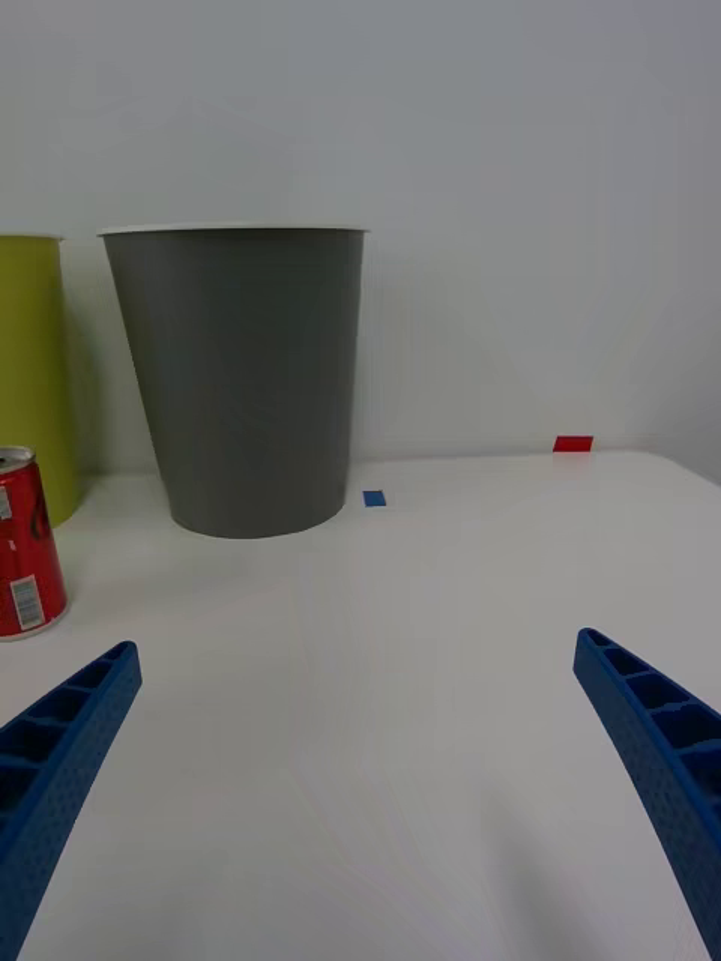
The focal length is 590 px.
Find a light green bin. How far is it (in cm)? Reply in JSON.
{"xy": [29, 374], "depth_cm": 44.1}
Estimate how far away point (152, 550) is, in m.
0.451
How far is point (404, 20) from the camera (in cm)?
47.9
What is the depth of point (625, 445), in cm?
66.8
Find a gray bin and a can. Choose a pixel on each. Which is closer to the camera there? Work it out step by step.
Gray bin: at (241, 391), depth ≈ 41.6 cm
Can: at (23, 539), depth ≈ 33.0 cm
Compare the depths: 33.0 < 41.6
Closer to the camera: can
